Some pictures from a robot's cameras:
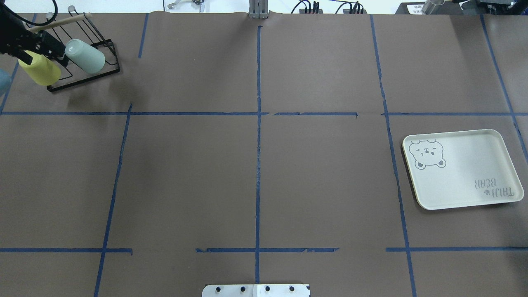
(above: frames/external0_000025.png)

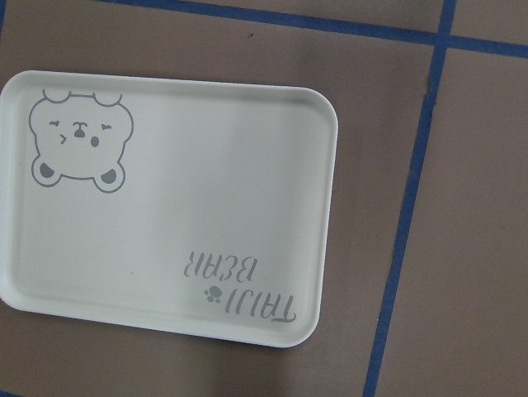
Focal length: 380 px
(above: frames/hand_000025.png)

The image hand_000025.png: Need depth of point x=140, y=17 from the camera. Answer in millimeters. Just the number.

342

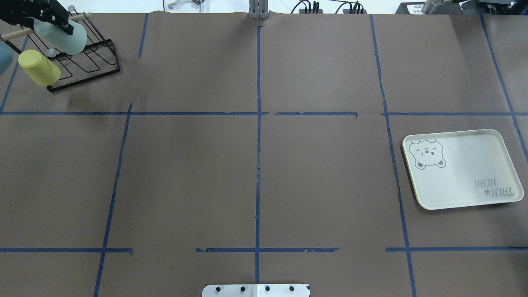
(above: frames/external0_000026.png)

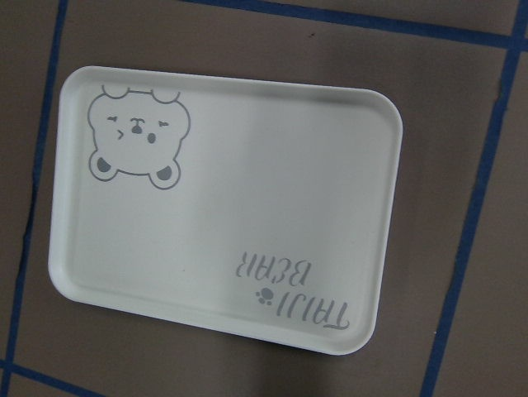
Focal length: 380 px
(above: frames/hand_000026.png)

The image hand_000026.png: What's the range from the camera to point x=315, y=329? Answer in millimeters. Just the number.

336

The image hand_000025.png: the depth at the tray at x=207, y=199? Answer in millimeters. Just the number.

342

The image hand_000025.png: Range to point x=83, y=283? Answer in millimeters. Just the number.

359

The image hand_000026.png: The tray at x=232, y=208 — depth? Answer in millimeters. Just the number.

344

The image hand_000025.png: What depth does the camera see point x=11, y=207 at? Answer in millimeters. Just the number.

361

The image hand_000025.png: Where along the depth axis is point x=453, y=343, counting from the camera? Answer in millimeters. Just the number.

326

